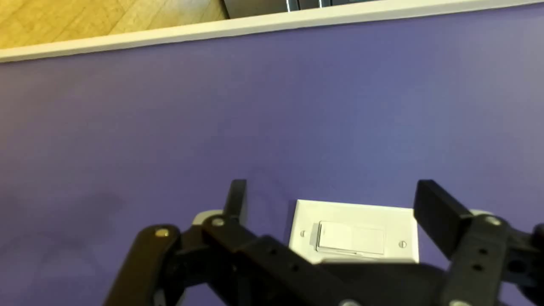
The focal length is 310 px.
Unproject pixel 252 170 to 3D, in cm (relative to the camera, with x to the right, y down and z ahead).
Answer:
(-2.8, 2.0, 40.0)

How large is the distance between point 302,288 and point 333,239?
9.88 inches

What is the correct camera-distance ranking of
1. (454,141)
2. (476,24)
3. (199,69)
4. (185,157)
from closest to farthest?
1. (454,141)
2. (185,157)
3. (476,24)
4. (199,69)

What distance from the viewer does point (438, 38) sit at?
484 mm

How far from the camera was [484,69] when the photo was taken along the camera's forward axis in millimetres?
421

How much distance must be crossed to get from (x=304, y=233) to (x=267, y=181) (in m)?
0.09

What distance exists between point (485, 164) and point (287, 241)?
22.8cm

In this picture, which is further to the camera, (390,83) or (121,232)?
(390,83)

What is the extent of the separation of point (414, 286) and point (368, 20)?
21.97 inches

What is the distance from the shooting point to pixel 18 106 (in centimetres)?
67.5

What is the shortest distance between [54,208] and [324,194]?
0.39 meters

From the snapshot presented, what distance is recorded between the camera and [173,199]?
0.40 meters

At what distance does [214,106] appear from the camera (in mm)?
501

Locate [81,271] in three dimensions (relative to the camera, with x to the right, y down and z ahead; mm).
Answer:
(-228, 139, 369)

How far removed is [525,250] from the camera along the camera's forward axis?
11.0 centimetres

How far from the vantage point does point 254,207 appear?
1.197 feet

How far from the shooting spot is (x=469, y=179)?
32.9cm

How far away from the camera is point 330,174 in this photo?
0.37 m

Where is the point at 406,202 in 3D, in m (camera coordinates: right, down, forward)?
(0.139, 0.050, 0.327)

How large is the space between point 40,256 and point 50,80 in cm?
47.9

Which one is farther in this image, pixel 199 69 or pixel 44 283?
pixel 199 69

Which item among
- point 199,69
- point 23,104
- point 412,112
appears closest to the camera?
point 412,112
